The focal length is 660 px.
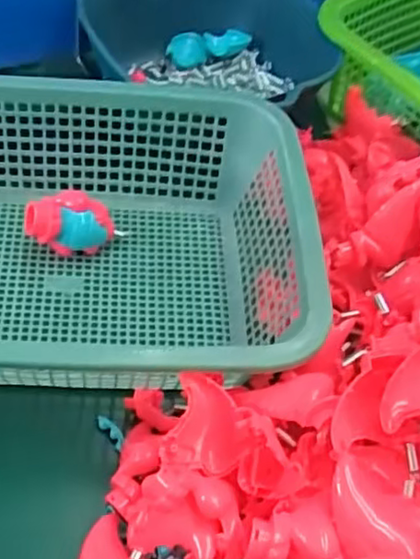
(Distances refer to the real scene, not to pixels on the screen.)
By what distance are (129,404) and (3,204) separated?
0.777 feet

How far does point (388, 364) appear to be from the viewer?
38.2 centimetres

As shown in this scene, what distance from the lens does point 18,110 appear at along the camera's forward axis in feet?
1.761

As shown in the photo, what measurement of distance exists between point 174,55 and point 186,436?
454mm

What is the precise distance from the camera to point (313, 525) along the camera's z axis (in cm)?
33.3

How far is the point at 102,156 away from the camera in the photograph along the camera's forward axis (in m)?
0.573

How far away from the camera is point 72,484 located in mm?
430

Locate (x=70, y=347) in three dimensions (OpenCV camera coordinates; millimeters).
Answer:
(-83, 41, 383)

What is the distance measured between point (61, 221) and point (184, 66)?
0.871 feet

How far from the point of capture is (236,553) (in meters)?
0.349

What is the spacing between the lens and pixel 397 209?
505 mm

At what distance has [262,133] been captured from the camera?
1.847ft

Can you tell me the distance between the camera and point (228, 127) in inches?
22.34

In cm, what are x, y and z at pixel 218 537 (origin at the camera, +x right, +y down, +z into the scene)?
(0.5, 14.0, 34.1)

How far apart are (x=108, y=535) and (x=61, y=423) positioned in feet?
0.306

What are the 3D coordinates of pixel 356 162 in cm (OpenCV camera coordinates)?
(12.6, -9.7, 62.7)
